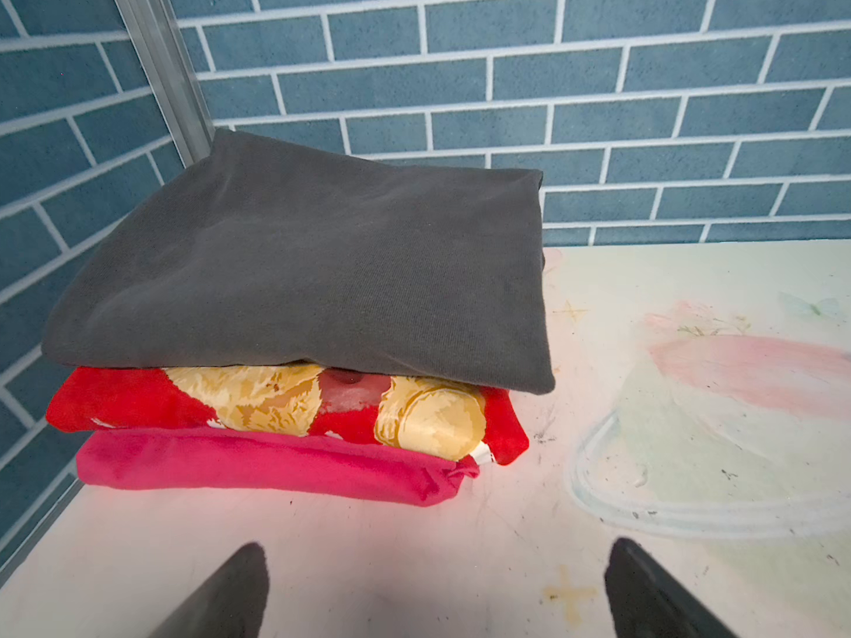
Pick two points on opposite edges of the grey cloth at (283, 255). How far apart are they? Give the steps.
Physical span ≈ 24.2 cm
Endpoints: (101, 245), (540, 271)
Span in pixels = sqrt((540 - 101)^2 + (271 - 245)^2) = 440 px
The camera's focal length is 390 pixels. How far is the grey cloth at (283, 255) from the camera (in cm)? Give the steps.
Distance from the camera = focal length * physical span / span in pixels = 390 * 24.2 / 440 = 21.4 cm
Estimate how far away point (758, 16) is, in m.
0.34
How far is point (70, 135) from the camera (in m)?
0.32
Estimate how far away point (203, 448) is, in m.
0.23
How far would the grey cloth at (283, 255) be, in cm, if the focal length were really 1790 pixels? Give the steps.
Distance from the camera = focal length * physical span / span in pixels = 1790 * 24.2 / 440 = 98.5 cm
